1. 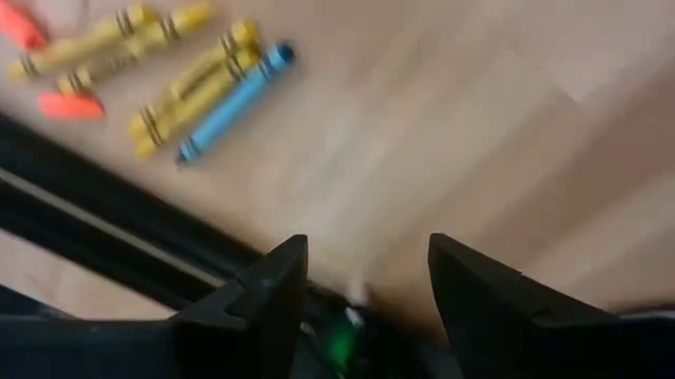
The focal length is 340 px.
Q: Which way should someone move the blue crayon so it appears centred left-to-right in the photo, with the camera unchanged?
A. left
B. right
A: B.
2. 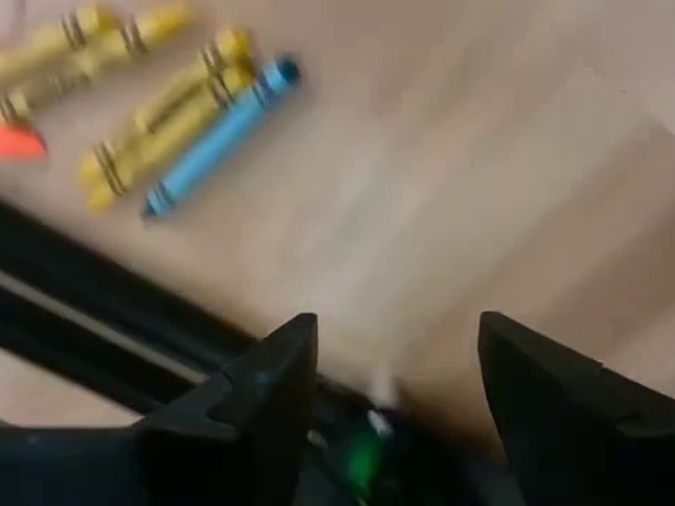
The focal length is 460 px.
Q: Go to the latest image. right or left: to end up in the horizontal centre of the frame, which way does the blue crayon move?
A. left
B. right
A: B.
